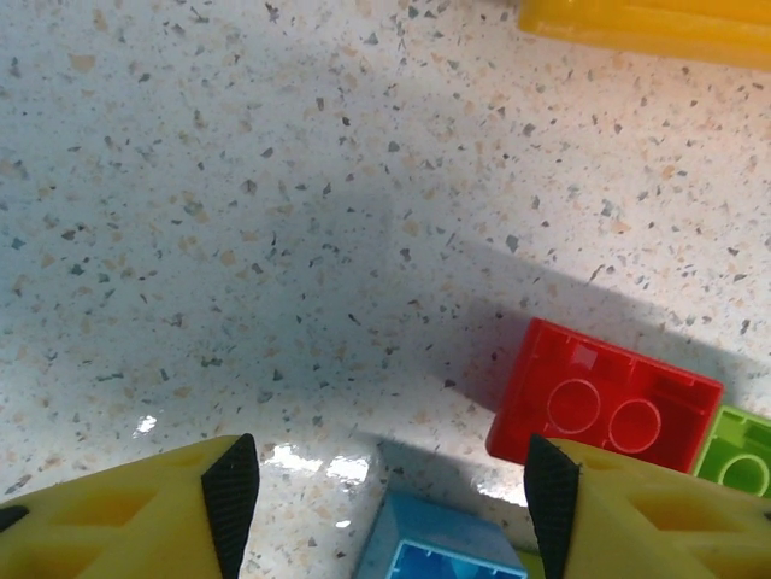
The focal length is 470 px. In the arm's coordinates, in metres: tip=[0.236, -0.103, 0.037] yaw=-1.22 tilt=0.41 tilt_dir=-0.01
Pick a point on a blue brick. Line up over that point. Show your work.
Blue brick: at (440, 549)
Where the gripper would land: (375, 411)
Error right in the picture ≈ 0.012 m
Error up in the picture ≈ -0.023 m
Picture right, in the arm's axes = (cos(yaw), sin(yaw)) = (cos(-1.22), sin(-1.22)) = (0.344, -0.939)
Picture up, in the arm's axes = (-sin(yaw), cos(yaw)) = (0.939, 0.344)
Move = error right · picture right + error up · picture up = 0.012 · (0.344, -0.939) + (-0.023) · (0.939, 0.344) = (-0.017, -0.019) m
Target = tip + move = (0.236, -0.103) + (-0.017, -0.019) = (0.219, -0.122) m
Length of the move = √((-0.017)² + (-0.019)²) = 0.025 m
Lined up to begin with (within 0.02 m)? 0.025 ≥ 0.02, so no
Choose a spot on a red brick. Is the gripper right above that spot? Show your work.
Red brick: at (602, 398)
Where the gripper would land: (375, 411)
Error right in the picture ≈ 0.050 m
Error up in the picture ≈ 0.008 m
Picture right, in the arm's axes = (cos(yaw), sin(yaw)) = (cos(-1.22), sin(-1.22)) = (0.344, -0.939)
Picture up, in the arm's axes = (-sin(yaw), cos(yaw)) = (0.939, 0.344)
Move = error right · picture right + error up · picture up = 0.050 · (0.344, -0.939) + 0.008 · (0.939, 0.344) = (0.025, -0.044) m
Target = tip + move = (0.236, -0.103) + (0.025, -0.044) = (0.261, -0.147) m
Length of the move = √(0.025² + (-0.044)²) = 0.051 m
Lined up (within 0.02 m)? 0.051 ≥ 0.02, so no
